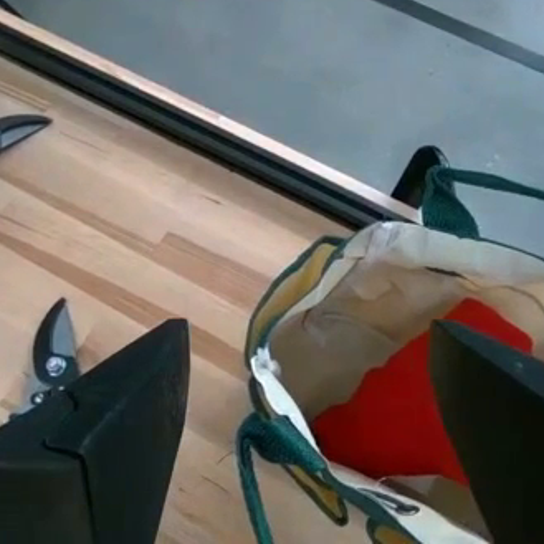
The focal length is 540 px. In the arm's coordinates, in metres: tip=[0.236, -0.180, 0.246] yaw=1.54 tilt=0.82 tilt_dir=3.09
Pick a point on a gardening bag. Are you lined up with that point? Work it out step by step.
Gardening bag: pixel (351, 333)
Spot straight below the gripper: (289, 420)
Gap right in the image ≈ 0.051 m
Gap up in the image ≈ 0.077 m
Image right, in the arm's axes = (cos(yaw), sin(yaw)) = (cos(1.54), sin(1.54)) = (0.031, 1.000)
Image up, in the arm's axes = (-sin(yaw), cos(yaw)) = (-1.000, 0.031)
Move = gap right × image right + gap up × image up = 0.051 × (0.031, 1.000) + 0.077 × (-1.000, 0.031) = (-0.075, 0.053) m
Goal = tip + move = (0.236, -0.180) + (-0.075, 0.053) = (0.161, -0.127) m
Length of the move = √((-0.075)² + 0.053²) = 0.092 m
Lined up (within 0.02 m)? 0.092 ≥ 0.02, so no
